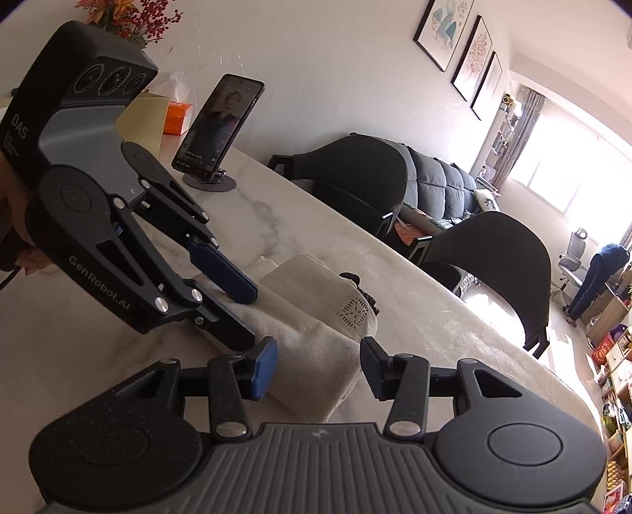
Input: Camera distance of point (541, 164), in centimetres?
Output: 339.6 cm
Input: Which is nearer in depth, point (363, 286) or point (521, 175)?
Output: point (363, 286)
Input: distance camera point (551, 326)
[centimetres]
Output: 240.1 cm
